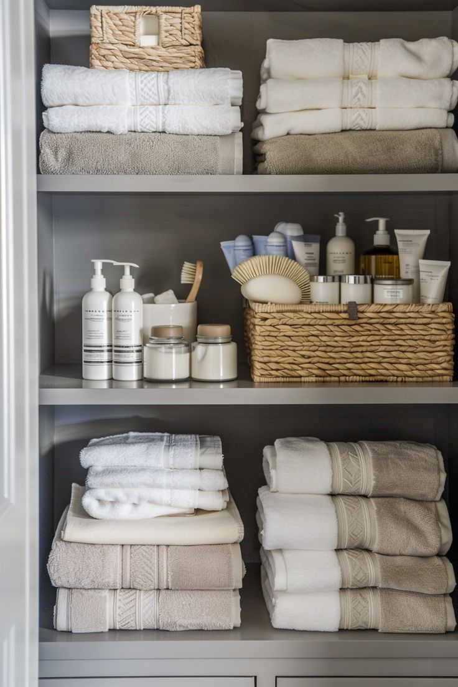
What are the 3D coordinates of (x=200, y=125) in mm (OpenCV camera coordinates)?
(-52, -393, 1283)

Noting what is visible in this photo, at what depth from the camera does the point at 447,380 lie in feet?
4.31

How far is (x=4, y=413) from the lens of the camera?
107 cm

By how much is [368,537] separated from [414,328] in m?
0.39

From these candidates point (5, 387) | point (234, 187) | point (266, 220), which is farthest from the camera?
point (266, 220)

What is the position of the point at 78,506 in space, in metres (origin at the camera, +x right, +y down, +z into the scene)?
(-0.29, 0.31, 1.37)

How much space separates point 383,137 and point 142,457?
0.74 metres

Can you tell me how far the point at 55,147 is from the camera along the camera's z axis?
1.28 meters

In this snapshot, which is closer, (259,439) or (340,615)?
(340,615)

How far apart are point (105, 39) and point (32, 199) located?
33 centimetres

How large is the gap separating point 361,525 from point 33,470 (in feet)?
1.94

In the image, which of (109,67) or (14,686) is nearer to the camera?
(14,686)

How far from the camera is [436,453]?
1350 millimetres

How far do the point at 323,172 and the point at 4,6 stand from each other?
0.59 meters

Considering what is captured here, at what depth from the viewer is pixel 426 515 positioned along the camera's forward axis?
1308 millimetres

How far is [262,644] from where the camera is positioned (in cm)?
122

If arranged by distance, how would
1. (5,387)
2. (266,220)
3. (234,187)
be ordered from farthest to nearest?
(266,220) > (234,187) > (5,387)

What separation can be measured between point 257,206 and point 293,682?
36.5 inches

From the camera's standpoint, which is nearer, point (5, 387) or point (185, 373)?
point (5, 387)

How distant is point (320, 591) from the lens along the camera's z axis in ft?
4.12

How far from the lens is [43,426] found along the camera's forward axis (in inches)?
55.4

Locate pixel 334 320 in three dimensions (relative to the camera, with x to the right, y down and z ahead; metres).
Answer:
(0.19, -0.04, 1.28)

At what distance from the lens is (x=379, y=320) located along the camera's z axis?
1287 millimetres
